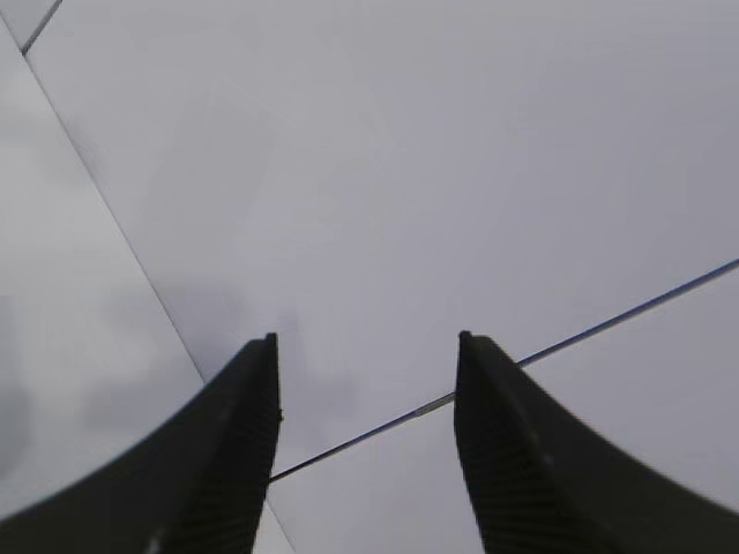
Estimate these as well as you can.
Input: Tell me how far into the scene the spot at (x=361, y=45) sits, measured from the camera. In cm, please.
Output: 34.3cm
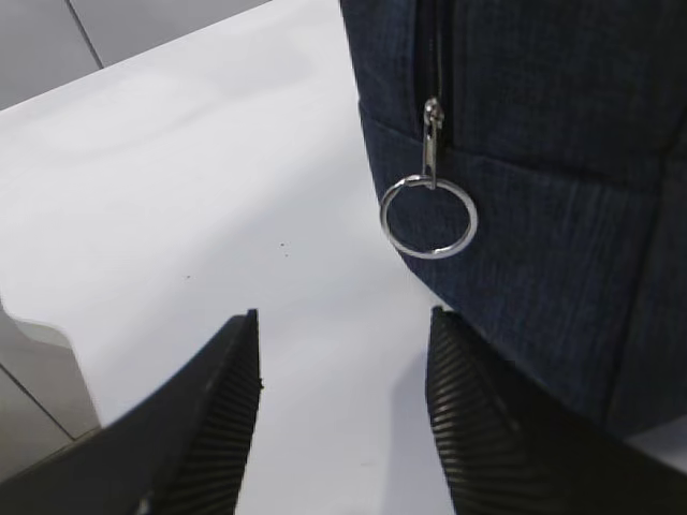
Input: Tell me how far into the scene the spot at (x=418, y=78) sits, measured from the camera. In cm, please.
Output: 14.1cm
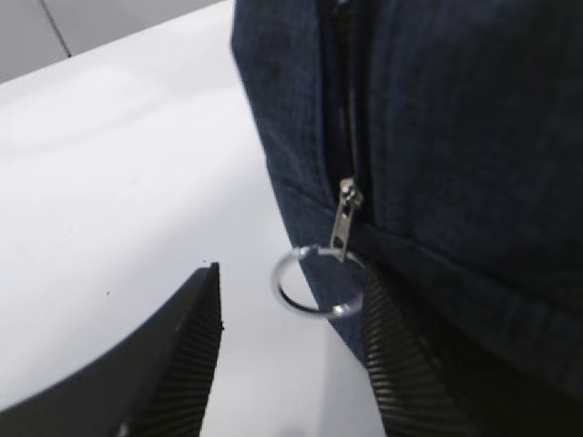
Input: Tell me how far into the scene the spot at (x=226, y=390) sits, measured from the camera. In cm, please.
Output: 18.7cm
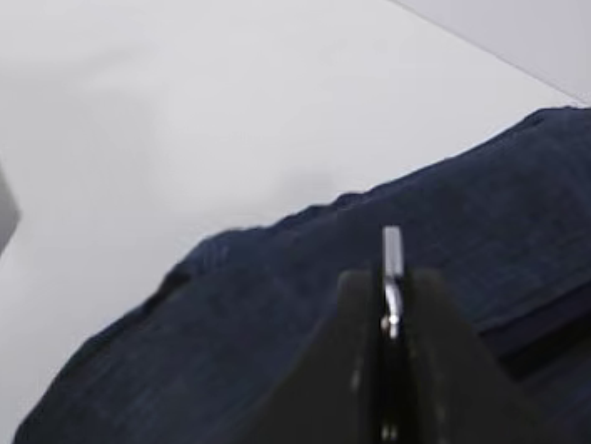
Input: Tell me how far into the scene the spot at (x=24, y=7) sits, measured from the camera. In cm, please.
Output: 59.4cm
